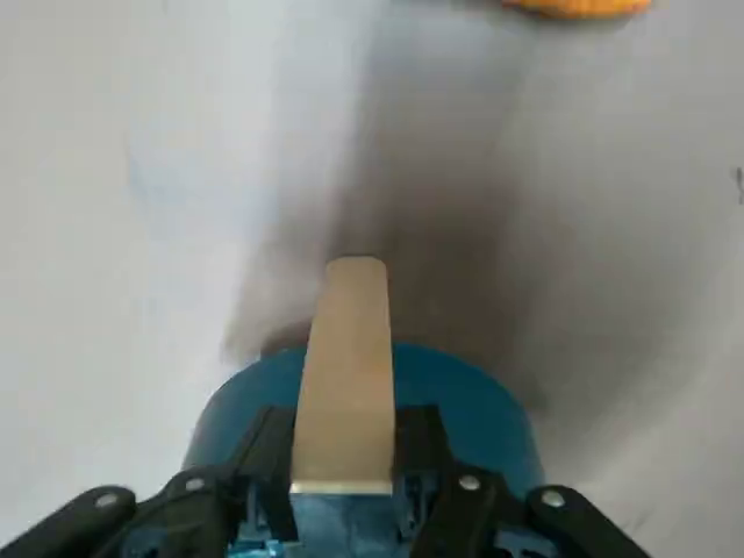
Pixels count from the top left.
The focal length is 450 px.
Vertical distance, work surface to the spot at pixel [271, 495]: 164 millimeters.
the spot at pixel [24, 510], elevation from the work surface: 0 millimeters.
